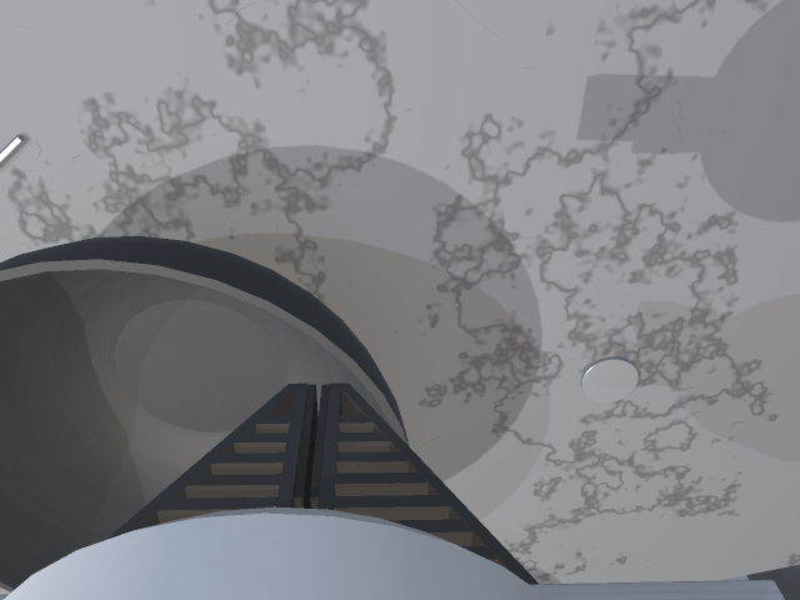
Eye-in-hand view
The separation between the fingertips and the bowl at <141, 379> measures 17.6 centimetres.
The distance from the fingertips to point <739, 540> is 31.0 centimetres.
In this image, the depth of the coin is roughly 28.0 centimetres.
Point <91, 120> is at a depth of 21.9 centimetres.
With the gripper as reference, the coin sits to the right.
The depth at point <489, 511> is 32.8 centimetres.
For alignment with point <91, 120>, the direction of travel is left.
